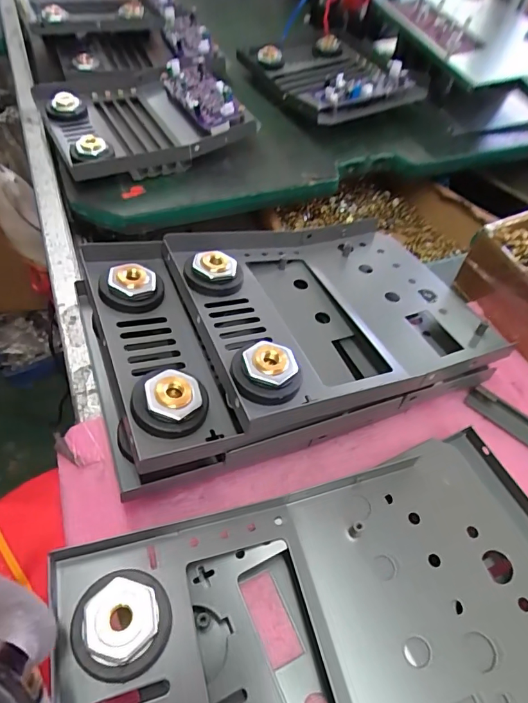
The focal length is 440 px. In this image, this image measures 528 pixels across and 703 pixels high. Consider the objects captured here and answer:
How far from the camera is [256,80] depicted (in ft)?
1.723

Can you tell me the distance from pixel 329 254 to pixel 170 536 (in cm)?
22.9

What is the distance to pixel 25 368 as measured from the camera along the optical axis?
3.597 feet

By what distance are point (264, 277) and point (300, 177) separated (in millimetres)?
163

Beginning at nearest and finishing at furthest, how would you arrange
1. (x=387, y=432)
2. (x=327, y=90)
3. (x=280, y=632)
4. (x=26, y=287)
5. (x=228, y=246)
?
(x=280, y=632)
(x=387, y=432)
(x=228, y=246)
(x=327, y=90)
(x=26, y=287)

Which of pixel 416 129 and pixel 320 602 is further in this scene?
pixel 416 129

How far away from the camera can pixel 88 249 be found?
0.898 ft

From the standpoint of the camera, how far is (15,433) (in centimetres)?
105.7

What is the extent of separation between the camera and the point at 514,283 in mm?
302

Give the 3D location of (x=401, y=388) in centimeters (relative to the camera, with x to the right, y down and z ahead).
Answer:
(7.6, 2.0, 24.2)

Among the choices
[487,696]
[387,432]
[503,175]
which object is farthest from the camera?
[503,175]

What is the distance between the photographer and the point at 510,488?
9.46 inches

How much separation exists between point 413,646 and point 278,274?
23.3cm

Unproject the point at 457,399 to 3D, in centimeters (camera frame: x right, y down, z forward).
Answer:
(12.8, 3.2, 29.1)

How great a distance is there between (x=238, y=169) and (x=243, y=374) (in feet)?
0.913

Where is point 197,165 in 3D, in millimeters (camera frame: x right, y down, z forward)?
(-64, -178, 421)

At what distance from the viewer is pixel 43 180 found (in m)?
0.408

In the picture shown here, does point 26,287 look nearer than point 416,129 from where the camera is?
No

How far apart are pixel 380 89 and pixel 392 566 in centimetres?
46.0

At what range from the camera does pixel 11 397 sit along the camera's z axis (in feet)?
3.499

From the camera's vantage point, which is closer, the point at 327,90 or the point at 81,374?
the point at 81,374

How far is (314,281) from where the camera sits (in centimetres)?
32.3

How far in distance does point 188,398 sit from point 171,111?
39.9cm
